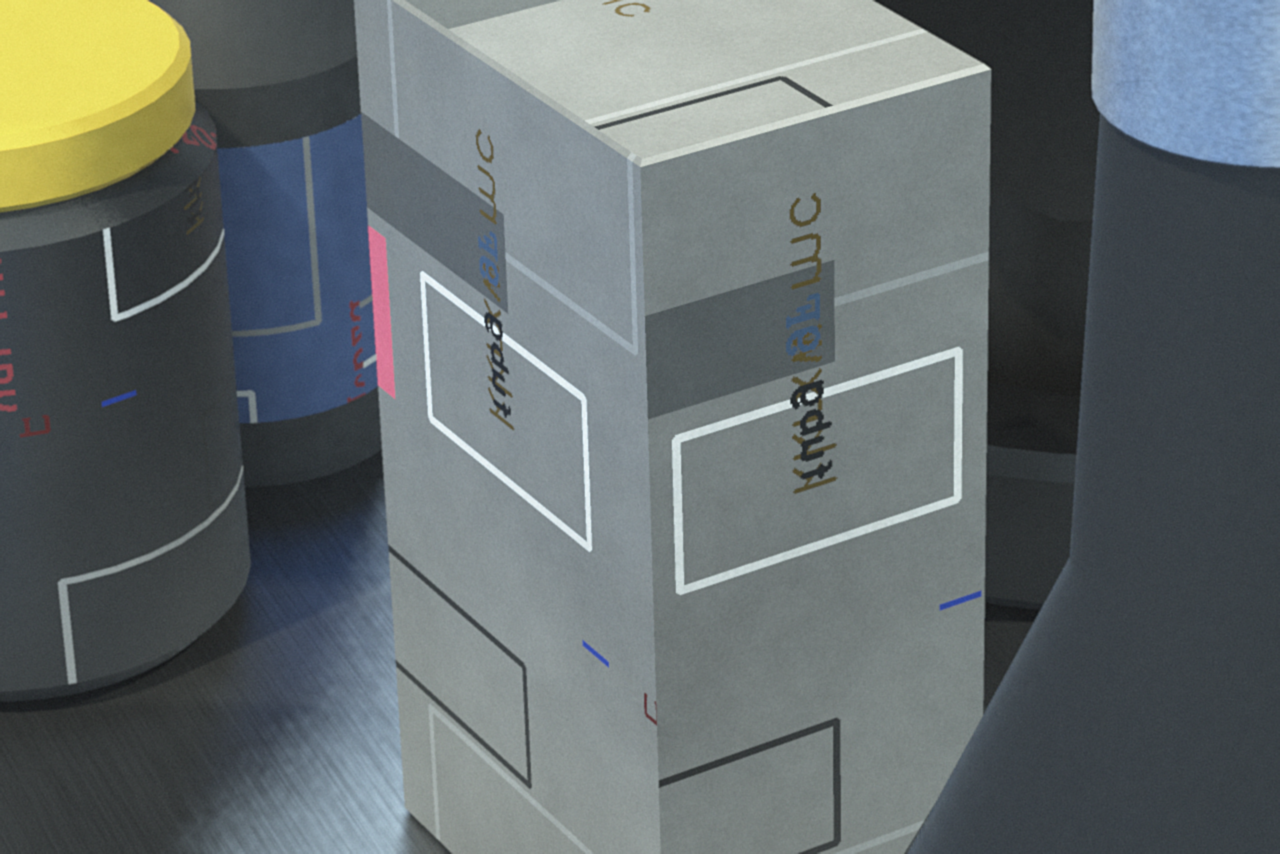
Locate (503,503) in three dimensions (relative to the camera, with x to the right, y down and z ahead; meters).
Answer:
(-0.023, 0.013, 0.717)

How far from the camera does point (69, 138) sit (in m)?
0.776

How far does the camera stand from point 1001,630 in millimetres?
841

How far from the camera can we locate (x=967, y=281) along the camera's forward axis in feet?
2.253

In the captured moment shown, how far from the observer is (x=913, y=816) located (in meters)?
0.728

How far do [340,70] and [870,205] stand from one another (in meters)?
0.221

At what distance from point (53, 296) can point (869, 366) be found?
17.4cm

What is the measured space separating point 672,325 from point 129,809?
18.7cm

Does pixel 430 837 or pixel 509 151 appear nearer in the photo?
pixel 509 151

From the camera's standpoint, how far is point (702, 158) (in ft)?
2.129

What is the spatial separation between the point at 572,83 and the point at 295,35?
0.202 metres

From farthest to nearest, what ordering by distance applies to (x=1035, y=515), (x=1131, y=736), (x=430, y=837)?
(x=1035, y=515) > (x=430, y=837) > (x=1131, y=736)

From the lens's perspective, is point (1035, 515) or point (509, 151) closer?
point (509, 151)

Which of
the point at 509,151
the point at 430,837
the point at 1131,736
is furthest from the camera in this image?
the point at 430,837

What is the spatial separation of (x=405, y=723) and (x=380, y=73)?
0.422 ft

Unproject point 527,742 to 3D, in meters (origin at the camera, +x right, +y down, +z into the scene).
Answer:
(-0.019, 0.053, 0.735)

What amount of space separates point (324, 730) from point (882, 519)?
159mm

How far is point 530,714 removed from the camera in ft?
2.397

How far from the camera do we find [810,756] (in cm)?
71.0

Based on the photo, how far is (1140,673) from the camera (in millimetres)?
379

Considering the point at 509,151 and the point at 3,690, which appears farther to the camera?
the point at 3,690

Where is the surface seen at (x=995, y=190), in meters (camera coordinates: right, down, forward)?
(0.066, -0.044, 0.811)

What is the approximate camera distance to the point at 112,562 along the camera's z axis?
0.813m
